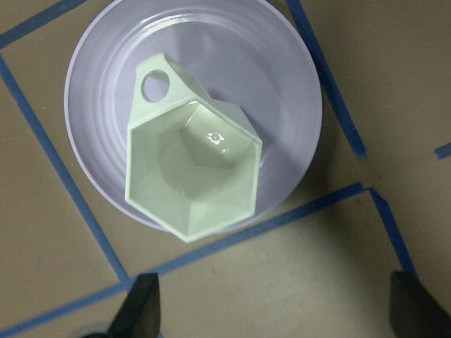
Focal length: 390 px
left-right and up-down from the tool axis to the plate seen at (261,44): left: 0.1 cm and up: 11.4 cm
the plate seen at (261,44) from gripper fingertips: 19.0 cm
